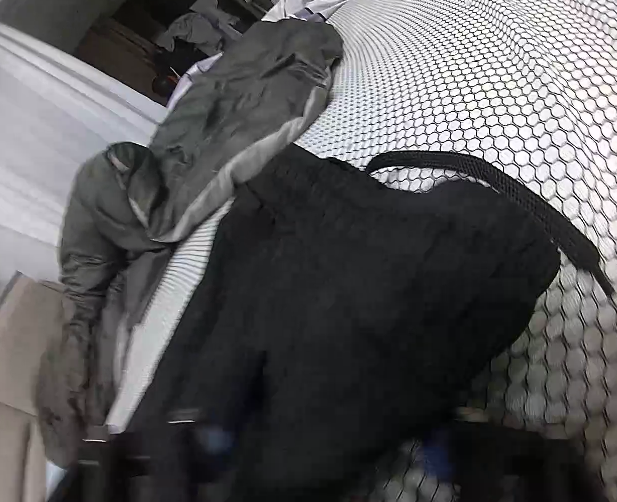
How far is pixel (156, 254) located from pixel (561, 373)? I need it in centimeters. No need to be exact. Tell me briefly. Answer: From pixel (156, 254) to pixel (561, 373) it is 68 centimeters.
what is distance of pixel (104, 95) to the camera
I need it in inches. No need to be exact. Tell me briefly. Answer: The range from the camera to pixel (104, 95) is 47 inches.
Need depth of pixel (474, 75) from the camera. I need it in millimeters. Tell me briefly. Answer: From the viewpoint of this photo, pixel (474, 75) is 180 millimeters away.
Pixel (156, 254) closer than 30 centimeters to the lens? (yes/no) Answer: No
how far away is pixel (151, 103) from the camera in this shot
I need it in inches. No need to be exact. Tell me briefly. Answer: The camera is separated from pixel (151, 103) by 53 inches.
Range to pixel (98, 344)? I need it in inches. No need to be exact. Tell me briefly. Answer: Along the camera's viewing axis, pixel (98, 344) is 25 inches out.
